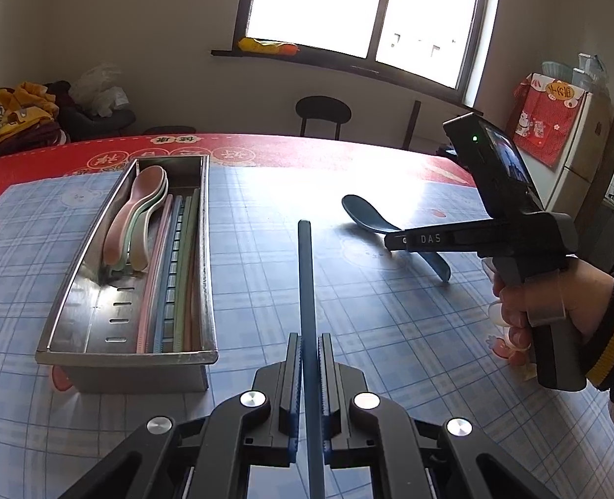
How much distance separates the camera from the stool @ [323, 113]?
It's about 1232 millimeters away.
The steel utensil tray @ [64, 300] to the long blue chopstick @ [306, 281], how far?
That's roughly 137 millimeters.
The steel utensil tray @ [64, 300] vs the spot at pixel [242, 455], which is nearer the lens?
The spot at pixel [242, 455].
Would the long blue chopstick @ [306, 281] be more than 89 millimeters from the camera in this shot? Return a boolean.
True
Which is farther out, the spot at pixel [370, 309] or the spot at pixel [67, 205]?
I think the spot at pixel [67, 205].
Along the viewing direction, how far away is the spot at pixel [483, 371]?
It's about 187 millimeters away.
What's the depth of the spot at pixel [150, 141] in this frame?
The camera is 497 millimeters from the spot at pixel [150, 141].
